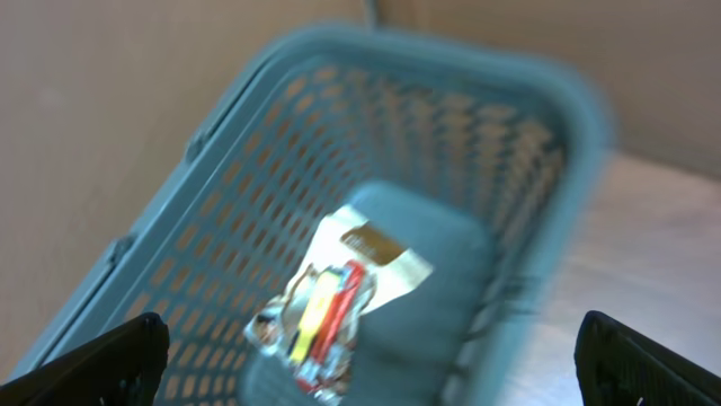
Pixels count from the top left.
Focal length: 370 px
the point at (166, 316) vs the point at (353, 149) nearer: The point at (166, 316).
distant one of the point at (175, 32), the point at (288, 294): The point at (288, 294).
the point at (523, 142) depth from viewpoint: 0.305 m.
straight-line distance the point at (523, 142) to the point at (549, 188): 0.066 m.
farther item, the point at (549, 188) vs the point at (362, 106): The point at (362, 106).
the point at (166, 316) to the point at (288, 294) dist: 0.161 m.
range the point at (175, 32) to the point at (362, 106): 0.199 m.
